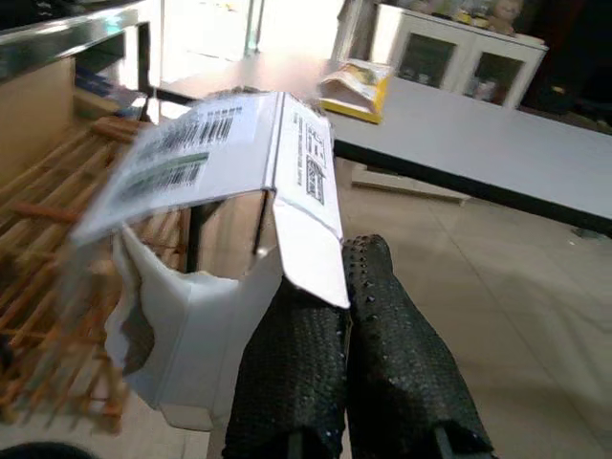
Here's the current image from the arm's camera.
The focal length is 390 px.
Point (312, 189) lies at roughly 0.088 m from the camera.
Point (323, 93) lies at a distance from point (228, 161) of about 0.533 m.
The distance from the camera to point (228, 161) is 0.086 m.
